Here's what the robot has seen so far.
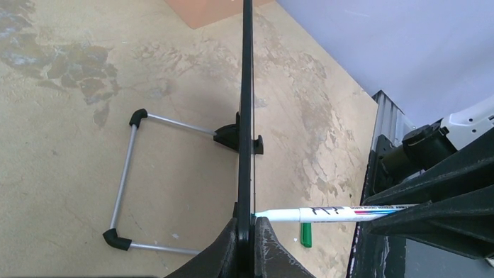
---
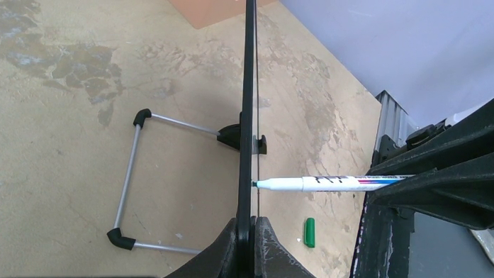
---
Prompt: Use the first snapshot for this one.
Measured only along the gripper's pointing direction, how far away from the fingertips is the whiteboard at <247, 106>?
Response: 5.5cm.

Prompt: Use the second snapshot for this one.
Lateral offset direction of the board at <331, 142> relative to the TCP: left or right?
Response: Right.

